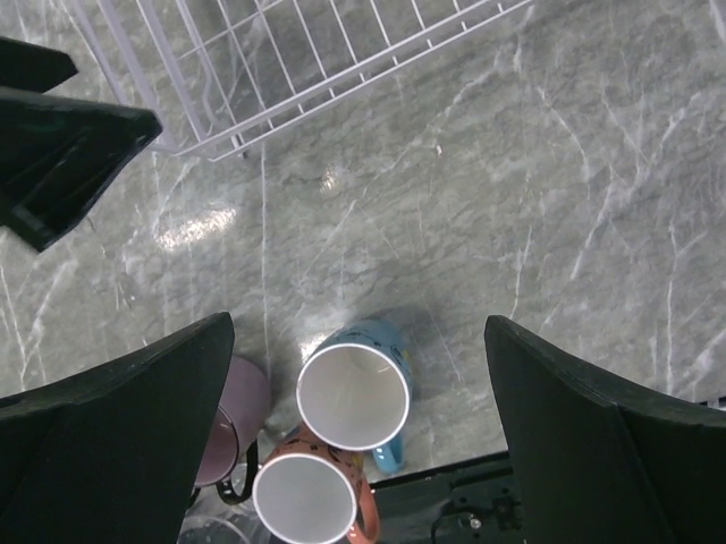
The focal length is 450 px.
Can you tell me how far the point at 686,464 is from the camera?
0.05 meters

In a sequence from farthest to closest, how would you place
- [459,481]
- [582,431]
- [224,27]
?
[459,481] > [224,27] > [582,431]

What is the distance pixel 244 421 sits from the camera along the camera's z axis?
0.37 m

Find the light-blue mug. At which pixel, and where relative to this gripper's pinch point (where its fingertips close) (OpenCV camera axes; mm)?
(353, 397), offset (-10, 87, 218)

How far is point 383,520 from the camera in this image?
1.457ft

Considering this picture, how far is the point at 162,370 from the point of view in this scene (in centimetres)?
10.2

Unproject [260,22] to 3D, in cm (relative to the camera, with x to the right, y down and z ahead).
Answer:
(-9.4, -21.1, 37.6)

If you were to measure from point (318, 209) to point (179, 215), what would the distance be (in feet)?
0.44

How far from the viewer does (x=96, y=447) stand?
78 mm

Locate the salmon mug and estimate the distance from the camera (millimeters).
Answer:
[304, 502], 360 millimeters

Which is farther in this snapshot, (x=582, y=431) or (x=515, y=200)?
(x=515, y=200)

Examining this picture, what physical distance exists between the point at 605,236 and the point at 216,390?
34.0 cm

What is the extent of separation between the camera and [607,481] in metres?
0.07

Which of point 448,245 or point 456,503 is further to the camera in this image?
point 456,503

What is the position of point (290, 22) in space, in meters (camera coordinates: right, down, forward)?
(-0.068, -0.208, 0.372)

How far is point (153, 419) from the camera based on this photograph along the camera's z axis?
0.321 feet

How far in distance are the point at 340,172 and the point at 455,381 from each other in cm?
21.5

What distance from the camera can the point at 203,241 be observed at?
421 mm

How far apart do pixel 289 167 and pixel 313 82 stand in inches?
2.94
